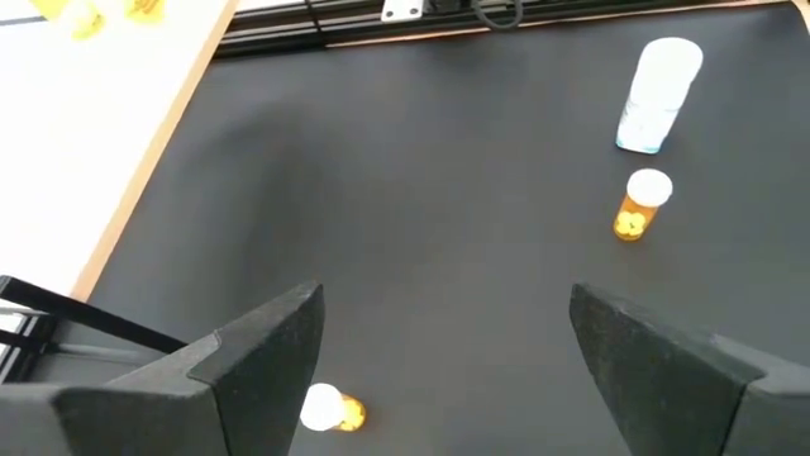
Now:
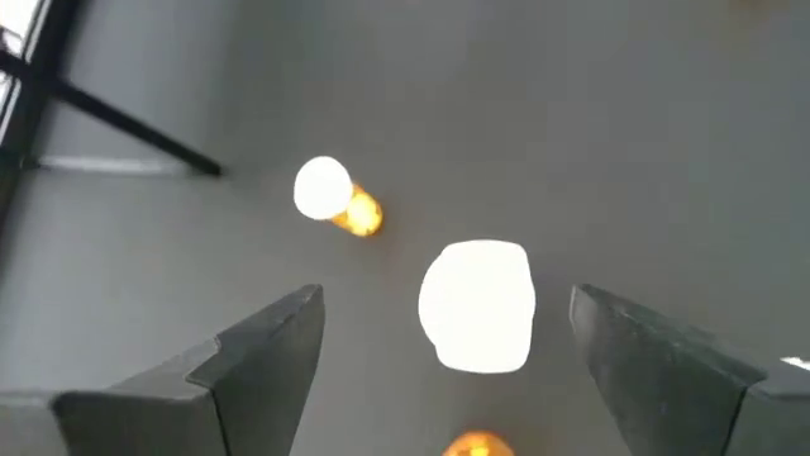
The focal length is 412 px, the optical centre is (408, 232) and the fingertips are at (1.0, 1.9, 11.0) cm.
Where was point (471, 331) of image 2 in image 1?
out of view
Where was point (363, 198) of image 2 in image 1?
[351, 403]
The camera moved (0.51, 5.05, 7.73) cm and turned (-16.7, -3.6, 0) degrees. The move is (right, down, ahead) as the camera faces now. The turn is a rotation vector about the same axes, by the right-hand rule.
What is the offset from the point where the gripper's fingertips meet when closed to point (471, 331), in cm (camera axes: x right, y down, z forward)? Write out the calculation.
Same point in image 1: out of view, so can't triangulate
Depth by eye ≈ 14.1 cm
Right of the camera = (x − centre x) × depth ÷ focal length = (471 − 408) × 14.1 ÷ 412 = 2.2 cm
Down from the camera = (y − centre y) × depth ÷ focal length = (331 − 232) × 14.1 ÷ 412 = 3.4 cm
From the fingertips = (right, down, depth) − fingertips = (2.2, 3.4, 14.1) − (1.0, 1.9, 11.0) = (1.2, 1.5, 3.1) cm
Between the fingers? no
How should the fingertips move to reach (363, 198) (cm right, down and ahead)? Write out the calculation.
Same point in image 1: (351, 403)
Lens distortion: small
Corrected for the turn = (351, 403) rotated by (16.7, 3.6, 0) degrees = (380, 273)
Shift in y = 273 − 198 = 75 px
Pixels from centre = 273 − 232 = 41 px
Depth = (focal length × move down − pixels from centre × move ahead) ÷ shift = (412 × 5.05 − 41 × 7.73) ÷ 75 = (2080.6 − 316.93) ÷ 75 = 1763.67 ÷ 75 = 23.5 cm
Right of the camera = (x − centre x) × depth ÷ focal length = (363 − 408) × 23.5 ÷ 412 = -2.6 cm
Down from the camera = (y − centre y) × depth ÷ focal length = (198 − 232) × 23.5 ÷ 412 = -1.9 cm
From the fingertips = (right, down, depth) − fingertips = (-2.6, -1.9, 23.5) − (1.0, 1.9, 11.0) = (-3.6, -3.8, 12.5) cm
Between the fingers? no
